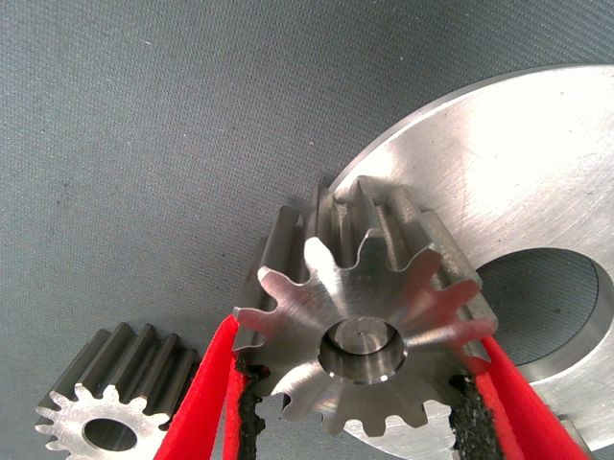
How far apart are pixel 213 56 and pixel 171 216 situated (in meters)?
0.043

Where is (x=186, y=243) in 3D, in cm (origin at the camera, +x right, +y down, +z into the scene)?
(-3.6, 0.3, 10.7)

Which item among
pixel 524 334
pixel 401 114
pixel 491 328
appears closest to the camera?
pixel 491 328

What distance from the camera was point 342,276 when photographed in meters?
0.065

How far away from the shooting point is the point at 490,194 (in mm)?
89

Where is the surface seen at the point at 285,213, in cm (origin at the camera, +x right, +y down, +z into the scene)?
(-0.7, -0.5, 9.1)

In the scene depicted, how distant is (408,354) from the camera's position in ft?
0.232

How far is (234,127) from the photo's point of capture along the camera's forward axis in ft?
0.301

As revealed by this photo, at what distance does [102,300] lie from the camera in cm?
11.7

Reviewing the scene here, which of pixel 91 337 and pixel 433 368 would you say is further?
pixel 91 337

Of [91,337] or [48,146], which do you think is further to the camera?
[91,337]

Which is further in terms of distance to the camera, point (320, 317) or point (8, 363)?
point (8, 363)

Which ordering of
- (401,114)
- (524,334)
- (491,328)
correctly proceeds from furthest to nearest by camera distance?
(524,334)
(401,114)
(491,328)

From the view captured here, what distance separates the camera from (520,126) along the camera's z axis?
83mm

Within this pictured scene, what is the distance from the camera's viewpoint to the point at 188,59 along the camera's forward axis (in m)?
0.085

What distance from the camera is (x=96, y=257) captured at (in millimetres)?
110

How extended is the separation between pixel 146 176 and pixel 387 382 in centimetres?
7.7

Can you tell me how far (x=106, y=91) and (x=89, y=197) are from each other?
3.0cm

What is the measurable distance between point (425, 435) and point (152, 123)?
0.133m

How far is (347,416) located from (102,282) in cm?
8.4

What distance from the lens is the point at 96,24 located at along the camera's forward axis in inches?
3.24

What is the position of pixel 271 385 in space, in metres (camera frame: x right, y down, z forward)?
(-0.008, 0.031, 0.076)
